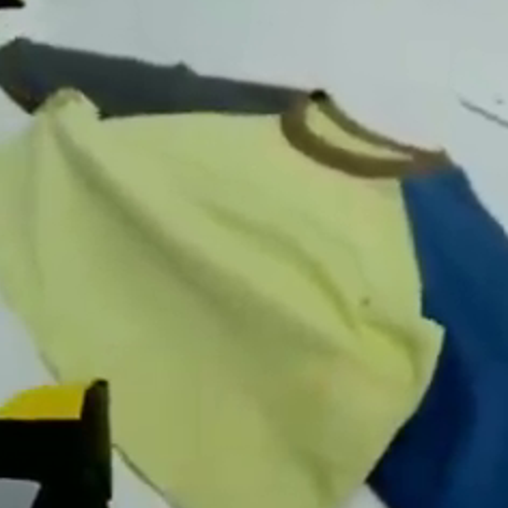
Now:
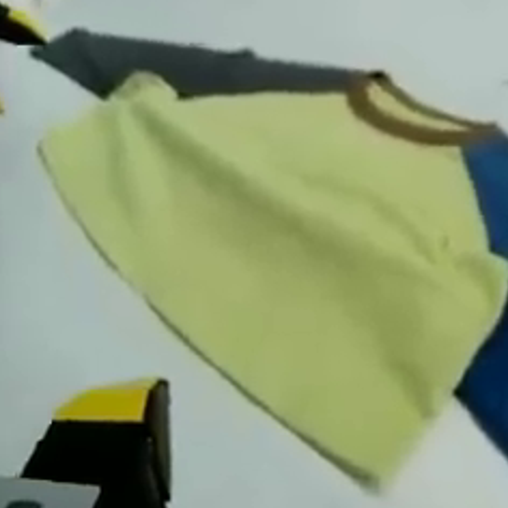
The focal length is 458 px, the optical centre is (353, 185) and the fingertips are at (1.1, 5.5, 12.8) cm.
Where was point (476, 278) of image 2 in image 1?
[402, 342]
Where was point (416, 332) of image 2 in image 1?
[327, 405]
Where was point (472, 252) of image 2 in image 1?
[400, 310]
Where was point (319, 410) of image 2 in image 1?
[212, 494]
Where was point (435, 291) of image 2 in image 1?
[353, 354]
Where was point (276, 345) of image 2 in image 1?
[166, 413]
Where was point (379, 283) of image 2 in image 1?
[290, 342]
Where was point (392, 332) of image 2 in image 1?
[300, 404]
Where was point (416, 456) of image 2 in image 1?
out of view
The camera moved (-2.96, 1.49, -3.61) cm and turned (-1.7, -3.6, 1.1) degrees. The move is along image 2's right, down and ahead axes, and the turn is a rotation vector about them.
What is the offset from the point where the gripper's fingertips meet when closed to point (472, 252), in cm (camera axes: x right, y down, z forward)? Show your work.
In image 1: (400, 310)
Lens distortion: small
Without the rotation = (400, 310) rotated by (1.7, 3.6, -1.1) degrees = (431, 295)
Shift in y = 295 − 252 = 43 px
Pixels from centre = 295 − 185 = 110 px
Depth = (focal length × move down − pixels from centre × move ahead) ÷ shift = (458 × 1.49 − 110 × (-3.61)) ÷ 43 = (682.42 − (-397.1)) ÷ 43 = 1079.52 ÷ 43 = 25.1 cm
Right of the camera ≈ 6.7 cm
Down from the camera ≈ 3.8 cm
From the fingertips = (right, down, depth) − fingertips = (6.7, 3.8, 25.1) − (1.1, 5.5, 12.8) = (5.6, -1.7, 12.3) cm
Is that point where the fingertips would close? no
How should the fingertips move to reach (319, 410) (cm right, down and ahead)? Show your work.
In image 1: (212, 494)
Lens distortion: too large to triangulate
Estimated depth ≈ 18.4 cm
Right of the camera ≈ -1.5 cm
Down from the camera ≈ 9.9 cm
From the fingertips = (right, down, depth) − fingertips = (-1.5, 9.9, 18.4) − (1.1, 5.5, 12.8) = (-2.6, 4.4, 5.6) cm
Is that point where the fingertips would close? no
